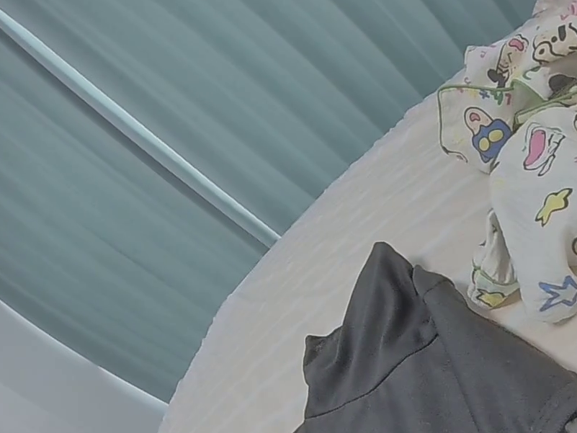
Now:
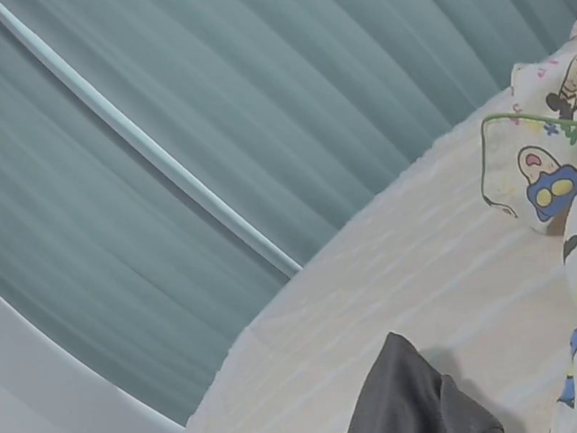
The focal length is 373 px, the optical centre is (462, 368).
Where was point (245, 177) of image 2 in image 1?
[224, 152]
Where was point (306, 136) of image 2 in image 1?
[283, 111]
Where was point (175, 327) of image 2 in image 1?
[157, 303]
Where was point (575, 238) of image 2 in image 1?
[497, 163]
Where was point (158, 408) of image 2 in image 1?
[142, 387]
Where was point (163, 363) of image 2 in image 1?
[146, 340]
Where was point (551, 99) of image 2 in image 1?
[491, 73]
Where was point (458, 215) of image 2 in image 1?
[426, 170]
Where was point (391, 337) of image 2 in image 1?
[377, 245]
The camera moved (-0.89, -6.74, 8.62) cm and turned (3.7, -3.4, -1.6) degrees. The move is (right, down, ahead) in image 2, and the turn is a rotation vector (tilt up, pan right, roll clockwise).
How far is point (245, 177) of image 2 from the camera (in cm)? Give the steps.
In image 1: (224, 152)
Lens distortion: too large to triangulate
Estimated depth ~ 125.9 cm
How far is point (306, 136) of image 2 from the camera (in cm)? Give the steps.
In image 1: (283, 111)
Lens distortion: too large to triangulate
Estimated depth ~ 119.6 cm
